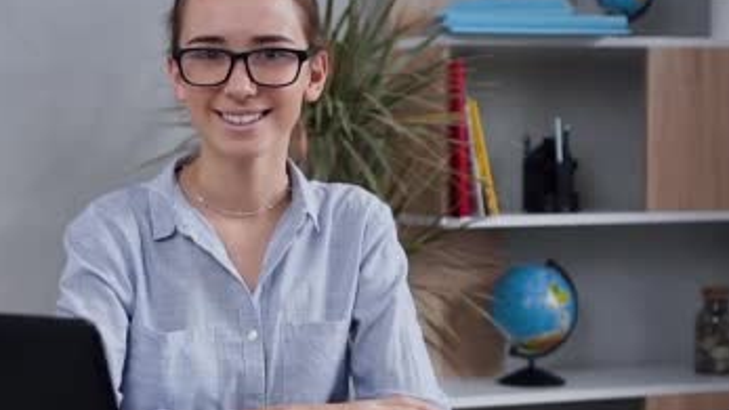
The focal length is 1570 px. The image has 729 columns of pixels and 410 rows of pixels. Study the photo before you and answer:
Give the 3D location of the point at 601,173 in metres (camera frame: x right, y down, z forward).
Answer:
(0.59, -0.08, 3.93)

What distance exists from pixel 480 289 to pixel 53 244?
3.29 feet

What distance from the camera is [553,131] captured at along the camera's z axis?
12.6 feet

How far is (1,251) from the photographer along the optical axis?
3.38 metres

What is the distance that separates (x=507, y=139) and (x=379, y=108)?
26.1 inches

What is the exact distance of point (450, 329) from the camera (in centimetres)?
367

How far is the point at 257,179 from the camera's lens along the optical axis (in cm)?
204

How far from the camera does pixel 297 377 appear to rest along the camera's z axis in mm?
1996

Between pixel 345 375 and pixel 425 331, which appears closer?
pixel 345 375

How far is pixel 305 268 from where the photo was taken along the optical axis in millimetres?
2029

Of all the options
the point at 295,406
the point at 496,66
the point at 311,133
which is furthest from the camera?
the point at 496,66

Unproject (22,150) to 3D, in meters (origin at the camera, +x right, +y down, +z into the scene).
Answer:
(-0.75, -0.12, 3.39)

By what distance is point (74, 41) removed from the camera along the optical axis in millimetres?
3412

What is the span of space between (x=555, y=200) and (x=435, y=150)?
1.26 ft

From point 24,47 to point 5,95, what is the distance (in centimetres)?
11

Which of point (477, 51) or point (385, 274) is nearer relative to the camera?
point (385, 274)

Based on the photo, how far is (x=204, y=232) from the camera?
6.58ft

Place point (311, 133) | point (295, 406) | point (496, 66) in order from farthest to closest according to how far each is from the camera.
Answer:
point (496, 66) → point (311, 133) → point (295, 406)

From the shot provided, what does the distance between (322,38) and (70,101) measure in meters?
1.40

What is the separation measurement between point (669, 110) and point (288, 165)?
69.0 inches

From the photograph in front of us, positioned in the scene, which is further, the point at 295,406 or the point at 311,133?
the point at 311,133

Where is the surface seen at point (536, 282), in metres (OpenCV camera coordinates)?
(0.38, 0.17, 3.54)

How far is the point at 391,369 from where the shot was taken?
1998 mm
